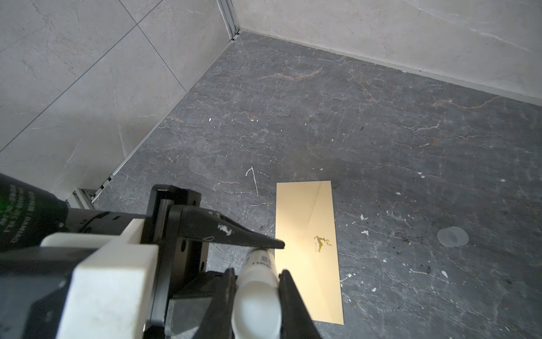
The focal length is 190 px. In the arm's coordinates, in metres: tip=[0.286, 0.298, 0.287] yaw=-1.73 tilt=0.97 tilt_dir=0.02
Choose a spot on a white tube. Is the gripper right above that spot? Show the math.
White tube: at (257, 290)
Where the gripper would land: (256, 278)
Offset right in the picture: about 0.005 m
Offset up in the picture: about -0.004 m
Picture right, in the arm's axes = (cos(yaw), sin(yaw)) = (cos(-1.73), sin(-1.73)) = (-0.159, -0.987)
Picture up, in the arm's axes = (-sin(yaw), cos(yaw)) = (0.987, -0.159)
Move = offset right * picture right + offset up * picture up = 0.005 * (-0.159, -0.987) + (-0.004) * (0.987, -0.159) = (-0.005, -0.004) m
Goal = tip + move = (0.286, 0.298) + (-0.005, -0.004) = (0.281, 0.294) m
Distance to move = sqrt((-0.005)^2 + (-0.004)^2) = 0.006 m
Lined up (within 0.02 m)? 0.006 < 0.02, so yes
